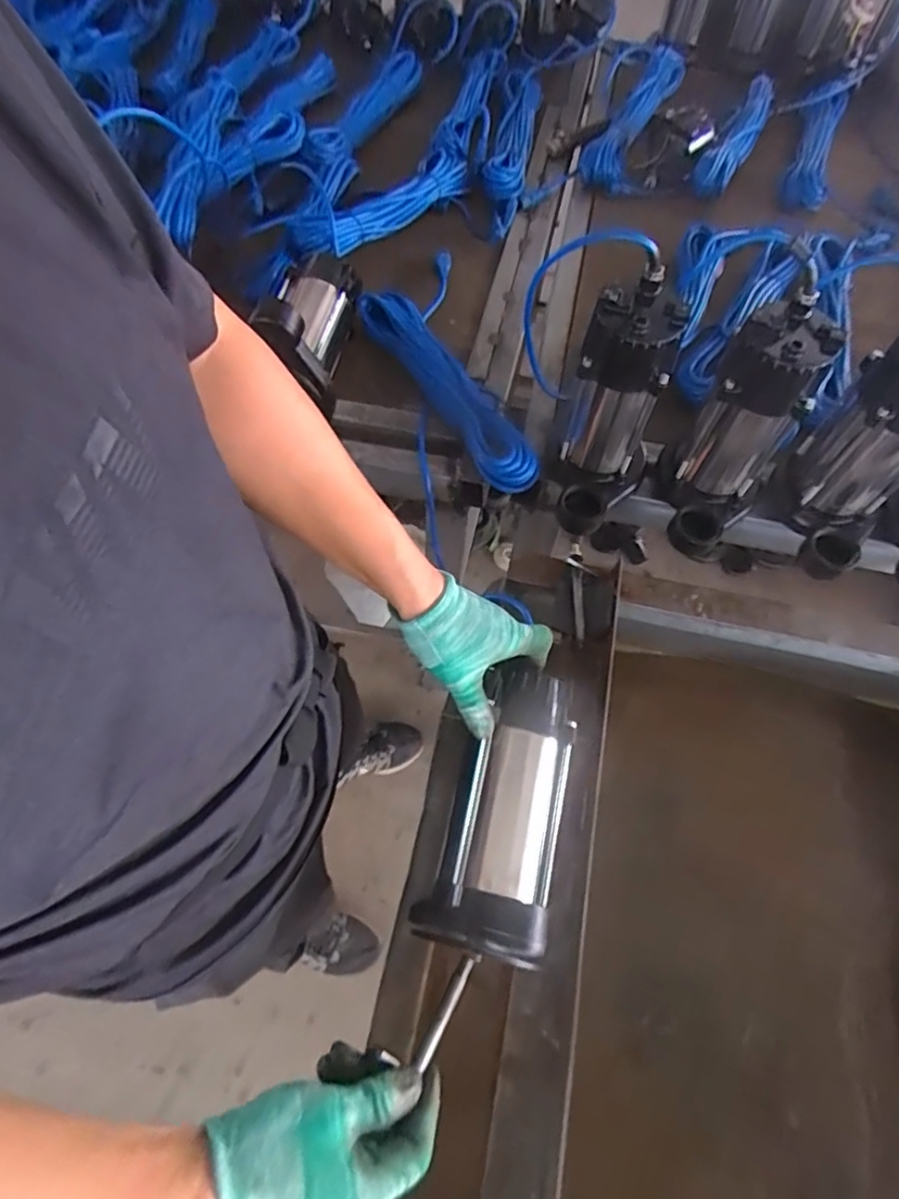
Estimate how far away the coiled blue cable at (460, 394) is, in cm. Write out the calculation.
Endpoints: (372, 293), (528, 489)
Physical span ≈ 32.1 cm
Span in pixels = sqrt((528 - 372)^2 + (489 - 293)^2) = 251 px
Focal length ≈ 620 px
Depth = focal length * physical span / span in pixels = 620 * 32.1 / 251 = 79.3 cm
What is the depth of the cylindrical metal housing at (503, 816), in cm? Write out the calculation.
Endpoints: (566, 686), (469, 954)
Physical span ≈ 23.4 cm
Span in pixels = sqrt((566 - 469)^2 + (954 - 686)^2) = 285 px
Depth = focal length * physical span / span in pixels = 620 * 23.4 / 285 = 50.9 cm
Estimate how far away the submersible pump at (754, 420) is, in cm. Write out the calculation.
Endpoints: (815, 293), (670, 542)
Physical span ≈ 30.4 cm
Span in pixels = sqrt((815 - 670)^2 + (542 - 293)^2) = 288 px
Depth = focal length * physical span / span in pixels = 620 * 30.4 / 288 = 65.4 cm
